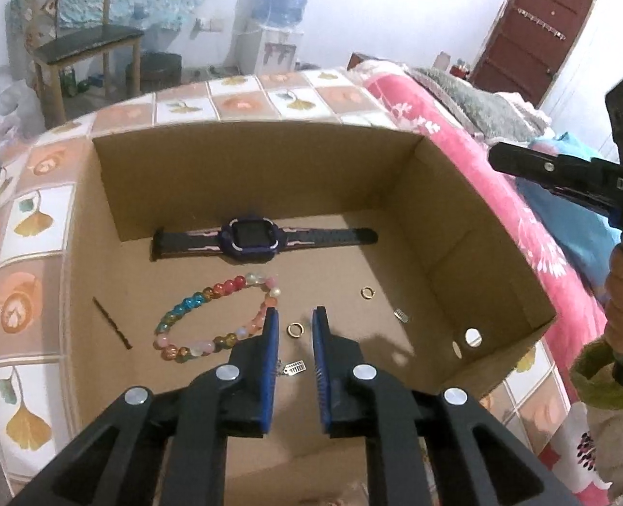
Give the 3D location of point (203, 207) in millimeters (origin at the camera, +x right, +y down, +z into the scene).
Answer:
(-92, -39, 239)

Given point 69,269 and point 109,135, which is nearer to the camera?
point 69,269

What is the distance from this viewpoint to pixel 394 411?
63 millimetres

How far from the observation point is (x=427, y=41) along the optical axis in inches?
77.14

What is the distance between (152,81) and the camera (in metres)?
1.04

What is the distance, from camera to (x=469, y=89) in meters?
0.63

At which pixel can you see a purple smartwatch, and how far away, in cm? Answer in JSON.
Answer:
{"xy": [253, 236], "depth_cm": 25.8}

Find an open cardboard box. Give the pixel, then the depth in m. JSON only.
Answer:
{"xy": [478, 246], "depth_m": 0.237}

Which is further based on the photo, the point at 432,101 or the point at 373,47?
the point at 373,47

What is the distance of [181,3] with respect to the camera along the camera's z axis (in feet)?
3.57

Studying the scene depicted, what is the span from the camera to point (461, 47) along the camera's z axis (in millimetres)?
2106

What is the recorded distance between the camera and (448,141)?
0.49m

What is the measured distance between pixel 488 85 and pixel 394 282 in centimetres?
320.3

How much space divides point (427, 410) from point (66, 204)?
350 mm

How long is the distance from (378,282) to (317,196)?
103 mm

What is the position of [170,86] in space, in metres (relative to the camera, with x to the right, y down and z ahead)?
(-0.665, -0.795, 1.142)

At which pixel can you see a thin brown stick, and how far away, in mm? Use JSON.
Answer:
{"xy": [112, 323], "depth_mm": 151}

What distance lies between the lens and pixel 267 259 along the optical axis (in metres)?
0.26

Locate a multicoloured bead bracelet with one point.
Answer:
(197, 311)

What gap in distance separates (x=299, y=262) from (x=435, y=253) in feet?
0.45
